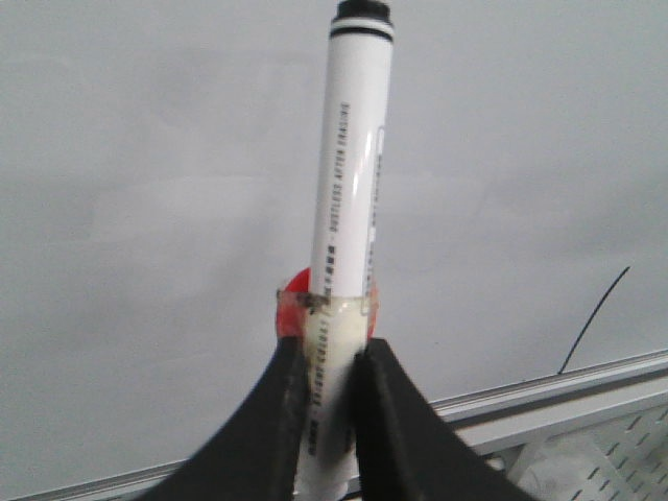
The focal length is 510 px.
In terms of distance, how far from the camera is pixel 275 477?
6.5 centimetres

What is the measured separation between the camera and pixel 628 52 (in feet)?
0.68

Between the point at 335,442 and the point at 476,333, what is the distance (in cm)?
18.5

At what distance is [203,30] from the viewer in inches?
5.91

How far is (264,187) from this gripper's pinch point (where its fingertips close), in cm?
8.9

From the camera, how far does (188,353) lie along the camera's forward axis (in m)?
0.22

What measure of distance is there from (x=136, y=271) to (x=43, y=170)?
48 mm

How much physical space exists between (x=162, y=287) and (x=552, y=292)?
0.21 m

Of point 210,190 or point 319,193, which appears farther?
point 210,190

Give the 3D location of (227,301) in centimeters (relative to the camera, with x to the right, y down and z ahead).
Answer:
(-4.4, 2.9, 21.2)

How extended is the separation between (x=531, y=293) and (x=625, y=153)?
85mm

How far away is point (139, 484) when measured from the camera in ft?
0.86

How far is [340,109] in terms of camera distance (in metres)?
0.12

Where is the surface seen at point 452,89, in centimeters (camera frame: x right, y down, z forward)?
(4.3, -5.2, 19.0)

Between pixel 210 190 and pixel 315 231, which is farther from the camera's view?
pixel 210 190

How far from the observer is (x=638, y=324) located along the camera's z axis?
344 millimetres

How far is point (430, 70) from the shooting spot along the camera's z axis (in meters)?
0.18

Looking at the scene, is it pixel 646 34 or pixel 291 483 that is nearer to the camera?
pixel 291 483

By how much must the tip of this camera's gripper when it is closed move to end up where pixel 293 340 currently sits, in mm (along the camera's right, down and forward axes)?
(-8, -10, -8)

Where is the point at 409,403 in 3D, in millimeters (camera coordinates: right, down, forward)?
(12, 29, 86)

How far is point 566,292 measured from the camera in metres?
0.29

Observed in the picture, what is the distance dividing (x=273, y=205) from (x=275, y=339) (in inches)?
2.90

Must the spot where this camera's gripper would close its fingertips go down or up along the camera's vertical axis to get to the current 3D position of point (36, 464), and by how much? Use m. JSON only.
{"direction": "down", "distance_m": 0.072}

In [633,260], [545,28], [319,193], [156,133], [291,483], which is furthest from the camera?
[633,260]

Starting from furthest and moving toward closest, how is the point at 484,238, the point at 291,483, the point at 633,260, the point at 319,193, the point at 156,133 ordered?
the point at 633,260, the point at 484,238, the point at 156,133, the point at 319,193, the point at 291,483

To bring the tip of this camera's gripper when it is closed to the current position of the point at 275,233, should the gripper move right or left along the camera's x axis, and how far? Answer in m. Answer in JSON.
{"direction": "left", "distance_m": 0.023}
